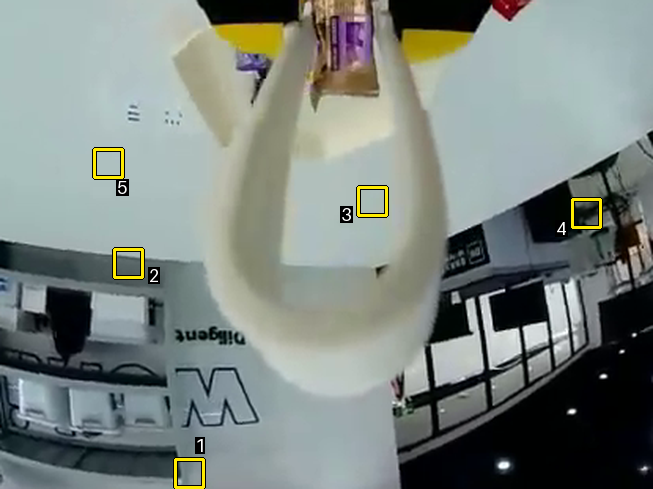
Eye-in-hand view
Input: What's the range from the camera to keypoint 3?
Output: 0.552 meters
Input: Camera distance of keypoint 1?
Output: 1.763 meters
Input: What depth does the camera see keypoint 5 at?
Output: 0.348 meters
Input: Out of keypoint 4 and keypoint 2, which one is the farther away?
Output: keypoint 4
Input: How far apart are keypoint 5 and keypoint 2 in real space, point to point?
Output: 1.814 meters
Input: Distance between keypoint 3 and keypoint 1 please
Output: 2.330 meters
